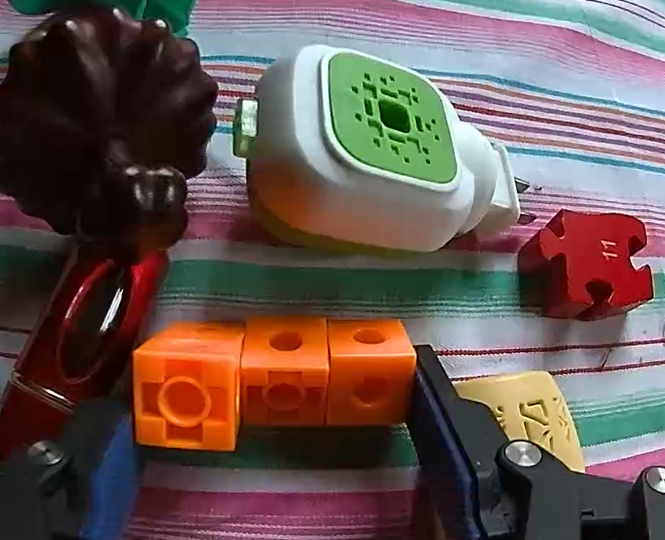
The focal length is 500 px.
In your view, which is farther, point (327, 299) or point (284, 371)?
point (327, 299)

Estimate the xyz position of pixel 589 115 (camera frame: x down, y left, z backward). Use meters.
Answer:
(-0.061, -0.109, -0.181)

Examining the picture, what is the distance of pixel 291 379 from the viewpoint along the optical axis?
0.107 metres

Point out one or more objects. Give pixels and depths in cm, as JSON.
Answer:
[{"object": "red puzzle block", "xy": [588, 265], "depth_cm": 14.0}]

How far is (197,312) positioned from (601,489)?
10.8cm

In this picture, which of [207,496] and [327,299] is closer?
[207,496]

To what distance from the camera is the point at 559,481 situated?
0.075 m

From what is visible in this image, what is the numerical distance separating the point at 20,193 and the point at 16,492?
0.252 feet

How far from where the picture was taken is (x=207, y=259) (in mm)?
139

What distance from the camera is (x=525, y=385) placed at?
0.117 meters

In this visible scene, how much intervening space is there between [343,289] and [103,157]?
7.4 centimetres

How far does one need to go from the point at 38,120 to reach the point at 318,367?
0.279ft

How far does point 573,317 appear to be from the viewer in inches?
5.82

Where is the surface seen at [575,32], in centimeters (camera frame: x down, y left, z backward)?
(-10.8, -11.8, -19.7)

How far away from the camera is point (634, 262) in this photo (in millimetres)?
161

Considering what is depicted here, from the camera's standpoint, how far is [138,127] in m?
0.109

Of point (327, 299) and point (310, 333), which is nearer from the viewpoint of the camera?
point (310, 333)

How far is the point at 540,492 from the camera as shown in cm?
7.2
